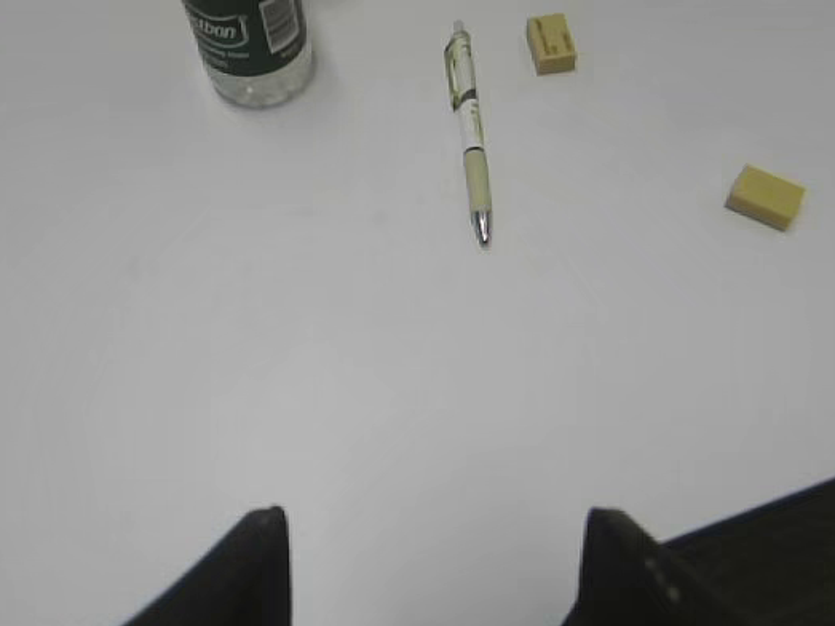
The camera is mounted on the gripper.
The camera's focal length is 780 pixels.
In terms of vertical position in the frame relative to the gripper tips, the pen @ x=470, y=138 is further up.
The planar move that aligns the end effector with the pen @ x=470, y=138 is 0.024 meters to the right and 0.031 meters up.
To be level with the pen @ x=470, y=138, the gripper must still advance 0.321 meters.
